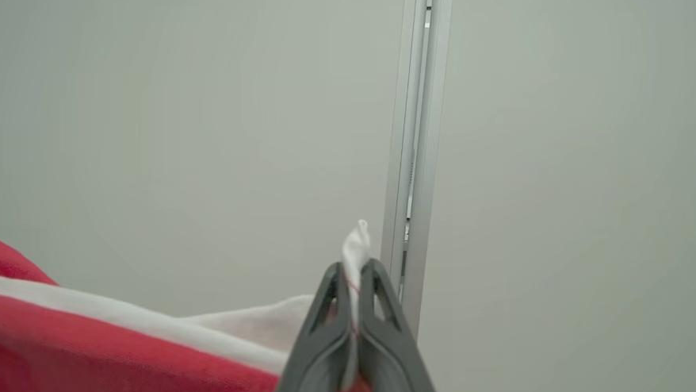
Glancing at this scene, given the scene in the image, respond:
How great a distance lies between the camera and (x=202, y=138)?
0.728 m

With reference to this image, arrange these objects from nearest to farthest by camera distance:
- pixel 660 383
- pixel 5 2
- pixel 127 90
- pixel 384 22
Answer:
pixel 660 383 < pixel 384 22 < pixel 127 90 < pixel 5 2

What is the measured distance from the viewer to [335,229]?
64.2 cm

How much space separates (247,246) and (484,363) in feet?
1.422

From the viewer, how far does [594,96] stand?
22.06 inches

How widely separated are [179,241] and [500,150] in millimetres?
574

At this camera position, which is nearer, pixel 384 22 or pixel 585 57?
pixel 585 57

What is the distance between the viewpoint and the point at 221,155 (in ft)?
2.345

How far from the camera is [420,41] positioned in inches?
24.81

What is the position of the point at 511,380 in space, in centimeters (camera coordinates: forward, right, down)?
(55.4, 24.4, 27.4)

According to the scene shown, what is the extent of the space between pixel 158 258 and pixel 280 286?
25.0cm

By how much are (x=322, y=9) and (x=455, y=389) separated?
65.5 cm

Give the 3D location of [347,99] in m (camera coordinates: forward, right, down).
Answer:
(0.663, -0.001, -0.157)

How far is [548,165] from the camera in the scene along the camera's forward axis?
22.44 inches

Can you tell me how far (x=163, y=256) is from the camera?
72.2 cm

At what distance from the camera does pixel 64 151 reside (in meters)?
0.805

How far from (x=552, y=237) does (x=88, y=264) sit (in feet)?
2.750

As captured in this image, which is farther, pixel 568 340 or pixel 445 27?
pixel 445 27

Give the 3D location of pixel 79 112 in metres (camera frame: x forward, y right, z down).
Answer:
(0.807, -0.544, -0.169)

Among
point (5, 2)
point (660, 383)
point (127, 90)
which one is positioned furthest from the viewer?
point (5, 2)

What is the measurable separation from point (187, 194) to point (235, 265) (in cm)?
16.1

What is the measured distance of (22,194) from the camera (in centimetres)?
82.1

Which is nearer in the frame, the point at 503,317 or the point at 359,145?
the point at 503,317
